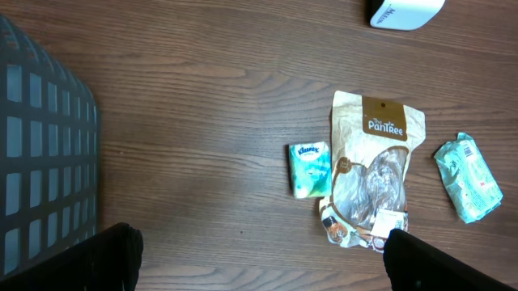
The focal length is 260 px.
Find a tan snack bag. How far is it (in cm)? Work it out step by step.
Pixel: (378, 125)
Endpoints: (362, 245), (382, 99)
Apparent span = √((382 - 362)² + (245 - 99)²) = 147 px
True span ≈ 22.0 cm
Depth = focal length · true span / apparent span = 260 · 22.0 / 147 = 38.9 cm
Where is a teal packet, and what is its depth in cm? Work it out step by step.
Pixel: (468, 180)
Endpoints: (447, 142), (485, 214)
Apparent span = √((485 - 447)² + (214 - 142)²) = 81 px
True span ≈ 12.0 cm
Depth = focal length · true span / apparent span = 260 · 12.0 / 81 = 38.5 cm
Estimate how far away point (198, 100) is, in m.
0.373
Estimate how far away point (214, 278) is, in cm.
36.9
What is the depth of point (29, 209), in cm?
18.6
